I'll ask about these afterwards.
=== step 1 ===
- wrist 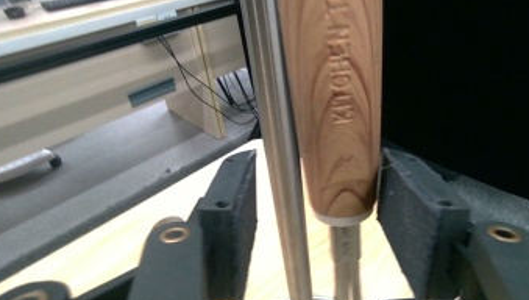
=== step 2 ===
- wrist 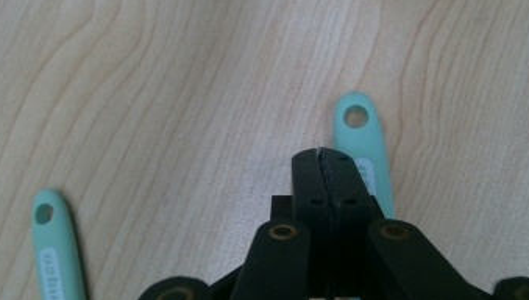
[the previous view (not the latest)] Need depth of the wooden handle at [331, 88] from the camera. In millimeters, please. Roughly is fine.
Roughly 84 mm from the viewpoint.
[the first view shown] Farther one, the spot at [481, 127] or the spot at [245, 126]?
The spot at [245, 126] is more distant.
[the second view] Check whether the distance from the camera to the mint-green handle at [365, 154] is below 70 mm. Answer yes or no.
no
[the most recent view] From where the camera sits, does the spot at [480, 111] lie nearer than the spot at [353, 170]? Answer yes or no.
no
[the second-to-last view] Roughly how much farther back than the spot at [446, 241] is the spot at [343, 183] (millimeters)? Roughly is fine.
The spot at [343, 183] is farther by 25 mm.
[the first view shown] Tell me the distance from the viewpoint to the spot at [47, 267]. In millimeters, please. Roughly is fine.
The camera is 469 mm from the spot at [47, 267].
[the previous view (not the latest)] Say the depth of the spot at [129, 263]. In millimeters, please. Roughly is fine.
The camera is 455 mm from the spot at [129, 263].
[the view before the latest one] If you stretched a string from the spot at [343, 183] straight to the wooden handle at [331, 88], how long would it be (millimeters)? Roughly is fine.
Around 28 mm, point to point.
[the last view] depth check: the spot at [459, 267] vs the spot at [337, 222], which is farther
Looks like the spot at [459, 267].
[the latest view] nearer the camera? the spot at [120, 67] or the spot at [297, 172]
The spot at [297, 172] is the nearer one.
